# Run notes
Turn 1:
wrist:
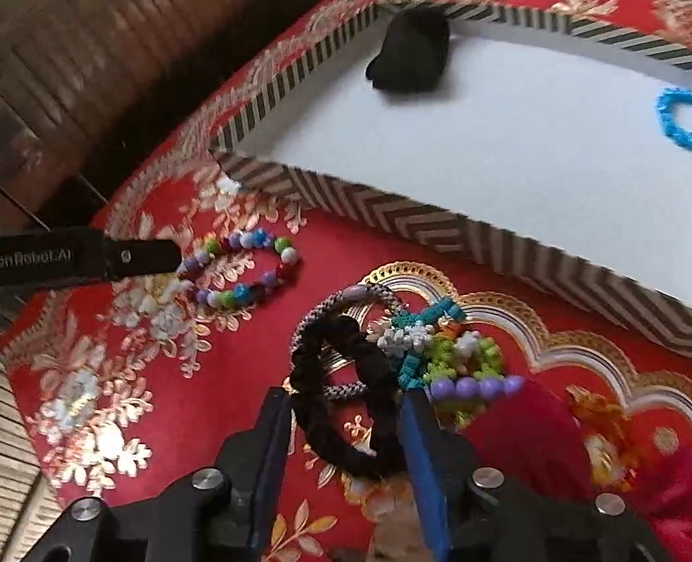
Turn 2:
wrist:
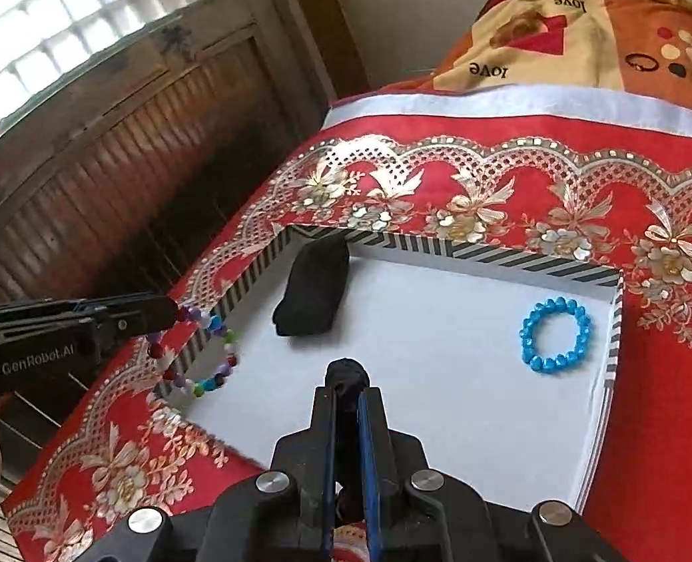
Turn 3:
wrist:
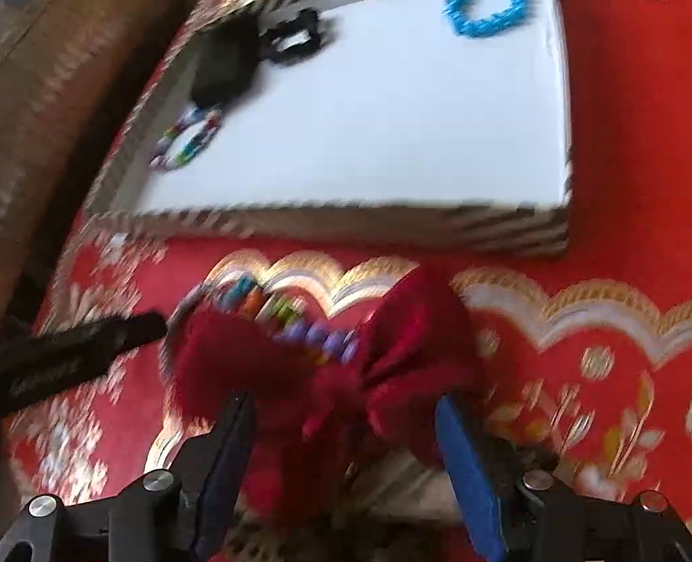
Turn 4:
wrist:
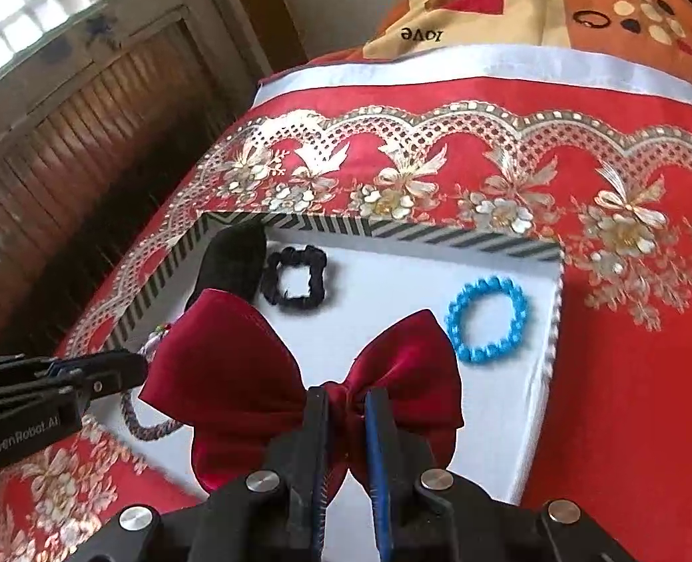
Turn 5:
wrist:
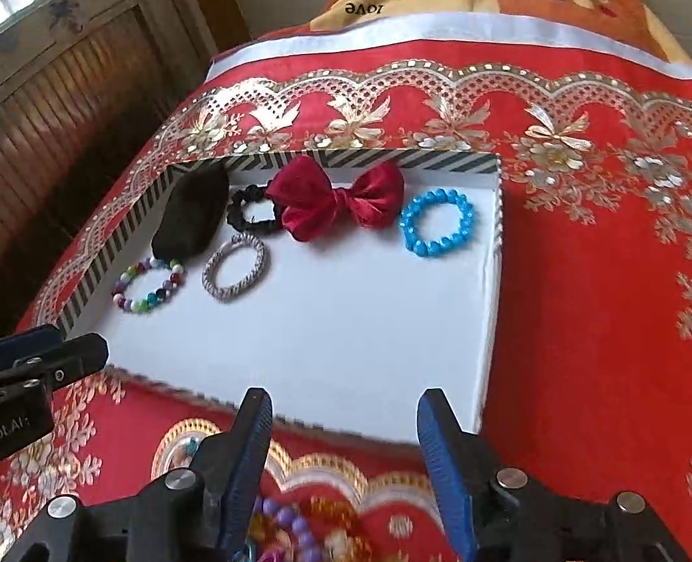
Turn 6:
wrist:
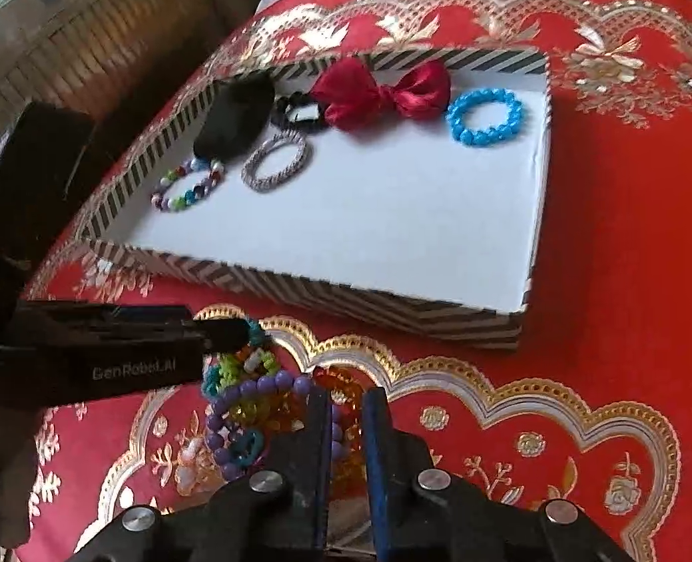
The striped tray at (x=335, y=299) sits 190 mm from the camera.
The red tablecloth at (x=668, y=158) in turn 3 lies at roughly 132 mm from the camera.
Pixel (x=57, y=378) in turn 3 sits 127 mm from the camera.
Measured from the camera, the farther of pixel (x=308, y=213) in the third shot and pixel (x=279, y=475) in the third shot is pixel (x=308, y=213) in the third shot.
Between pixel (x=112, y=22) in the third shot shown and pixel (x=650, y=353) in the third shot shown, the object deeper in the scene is pixel (x=112, y=22) in the third shot shown.
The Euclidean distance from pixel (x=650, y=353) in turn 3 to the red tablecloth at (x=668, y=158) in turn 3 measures 87 mm.
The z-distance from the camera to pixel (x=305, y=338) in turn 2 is 358 mm.
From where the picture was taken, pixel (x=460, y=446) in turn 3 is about 89 mm away.
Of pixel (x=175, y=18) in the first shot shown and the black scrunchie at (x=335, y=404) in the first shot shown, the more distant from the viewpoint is pixel (x=175, y=18) in the first shot shown.
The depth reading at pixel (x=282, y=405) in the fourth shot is 127 mm.
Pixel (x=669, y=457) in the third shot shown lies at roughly 97 mm from the camera.
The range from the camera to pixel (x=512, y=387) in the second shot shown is 266 mm.
